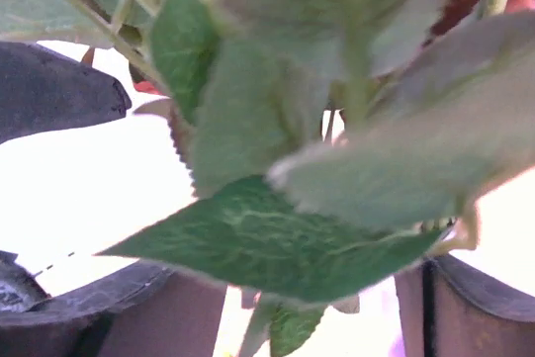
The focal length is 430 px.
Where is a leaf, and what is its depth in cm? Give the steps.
Location: (266, 247)
Opposite edges: (260, 289), (282, 195)
Size in pixels = √((282 - 260)² + (289 - 195)²) = 97 px
Real size ≈ 1.8 cm
Distance = focal length × real size / size in pixels = 430 × 1.8 / 97 = 8.0 cm
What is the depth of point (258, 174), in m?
0.086
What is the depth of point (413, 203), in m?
0.080
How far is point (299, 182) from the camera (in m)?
0.080
